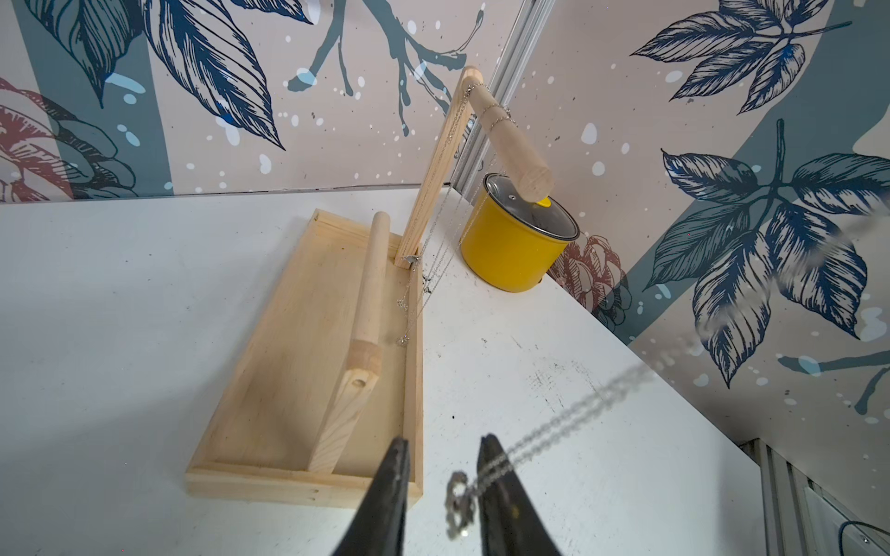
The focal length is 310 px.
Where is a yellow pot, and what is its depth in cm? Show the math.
Location: (517, 234)
Endpoints: (470, 216), (555, 259)
Size in the image = sqrt((555 - 470)^2 + (259 - 216)^2) = 95 px
Real size: about 14.7 cm
Depth = focal length * real size / size in the image = 310 * 14.7 / 95 = 48.0 cm
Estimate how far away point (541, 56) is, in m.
0.62
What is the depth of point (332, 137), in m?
0.52
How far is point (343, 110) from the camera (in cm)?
50.7
